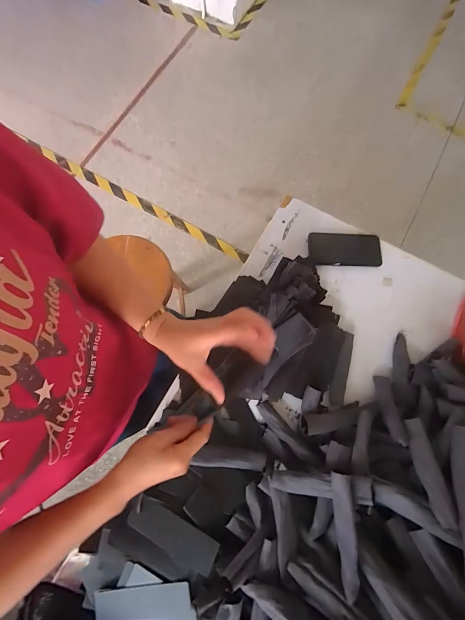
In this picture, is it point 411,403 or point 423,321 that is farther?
point 423,321

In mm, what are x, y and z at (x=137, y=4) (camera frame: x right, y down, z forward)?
(-684, -2191, 1925)

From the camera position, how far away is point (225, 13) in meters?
1.865

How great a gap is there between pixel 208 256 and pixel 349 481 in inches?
48.25

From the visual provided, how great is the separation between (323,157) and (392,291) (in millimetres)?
1439

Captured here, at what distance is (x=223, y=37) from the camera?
6.248 feet

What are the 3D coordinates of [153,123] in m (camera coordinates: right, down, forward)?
(-0.501, -1.180, 1.733)

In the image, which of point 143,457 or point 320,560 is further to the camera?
point 320,560

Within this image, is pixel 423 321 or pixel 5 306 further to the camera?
pixel 423 321

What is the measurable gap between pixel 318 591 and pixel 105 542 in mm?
343

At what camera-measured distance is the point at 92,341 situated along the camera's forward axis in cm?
32.8

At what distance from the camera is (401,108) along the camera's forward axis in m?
1.818

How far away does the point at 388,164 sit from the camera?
1939mm

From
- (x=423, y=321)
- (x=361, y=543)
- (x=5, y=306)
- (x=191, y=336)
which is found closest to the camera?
(x=5, y=306)

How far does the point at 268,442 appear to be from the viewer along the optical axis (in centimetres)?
57.0

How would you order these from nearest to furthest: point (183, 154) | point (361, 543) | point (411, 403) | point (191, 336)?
point (191, 336)
point (361, 543)
point (411, 403)
point (183, 154)

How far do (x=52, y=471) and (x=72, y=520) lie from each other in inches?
3.15

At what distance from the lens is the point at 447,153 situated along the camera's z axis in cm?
184.9

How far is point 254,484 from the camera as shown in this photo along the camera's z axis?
0.518 metres

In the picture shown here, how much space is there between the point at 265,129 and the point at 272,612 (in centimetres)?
204.4

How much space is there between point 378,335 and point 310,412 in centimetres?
24.8

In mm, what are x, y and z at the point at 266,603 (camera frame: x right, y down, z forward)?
(46, 405, 422)

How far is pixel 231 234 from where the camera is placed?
1.532 metres
